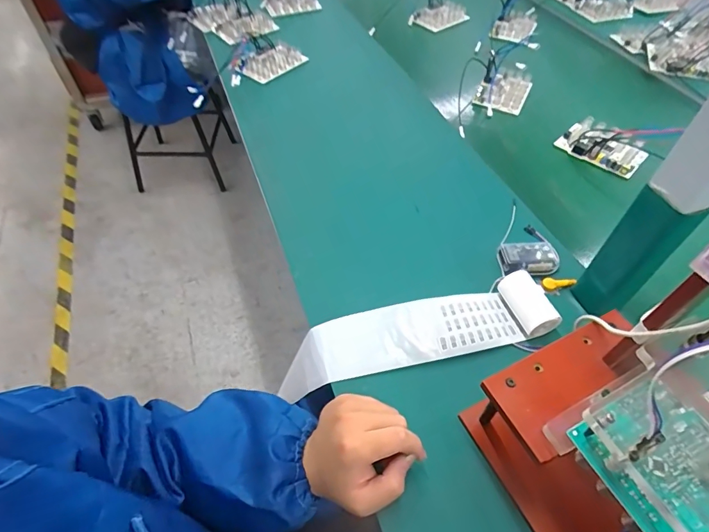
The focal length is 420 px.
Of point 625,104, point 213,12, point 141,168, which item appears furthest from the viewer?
point 141,168

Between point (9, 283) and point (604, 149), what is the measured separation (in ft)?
5.568

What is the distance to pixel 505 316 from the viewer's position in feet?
1.579

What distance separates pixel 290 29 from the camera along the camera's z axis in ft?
3.029

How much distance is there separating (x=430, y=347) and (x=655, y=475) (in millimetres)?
212

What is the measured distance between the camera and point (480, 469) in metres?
0.399

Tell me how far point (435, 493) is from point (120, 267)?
4.608 ft

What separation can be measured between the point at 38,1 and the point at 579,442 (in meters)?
2.049

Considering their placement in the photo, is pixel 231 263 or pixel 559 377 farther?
pixel 231 263

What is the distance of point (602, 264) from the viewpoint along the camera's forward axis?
444 mm

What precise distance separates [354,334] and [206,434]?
170 mm

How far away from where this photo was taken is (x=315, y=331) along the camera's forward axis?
1.541 feet

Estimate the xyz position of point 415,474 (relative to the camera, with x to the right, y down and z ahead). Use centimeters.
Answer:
(5.9, 20.1, 40.9)

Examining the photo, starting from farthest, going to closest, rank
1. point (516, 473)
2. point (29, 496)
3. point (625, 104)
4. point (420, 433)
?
point (625, 104)
point (420, 433)
point (516, 473)
point (29, 496)

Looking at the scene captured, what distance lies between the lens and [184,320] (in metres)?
1.332

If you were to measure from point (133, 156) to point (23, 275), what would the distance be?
0.549 metres

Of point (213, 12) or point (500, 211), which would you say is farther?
point (213, 12)

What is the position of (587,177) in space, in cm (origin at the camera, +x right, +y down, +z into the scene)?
(38.4, -14.6, 68.8)

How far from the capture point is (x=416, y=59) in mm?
1028

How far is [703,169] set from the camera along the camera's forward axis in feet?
1.069

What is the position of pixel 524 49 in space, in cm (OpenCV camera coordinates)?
(35.2, -44.8, 86.2)

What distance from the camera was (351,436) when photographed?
35.1 cm

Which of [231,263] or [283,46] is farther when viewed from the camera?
[231,263]
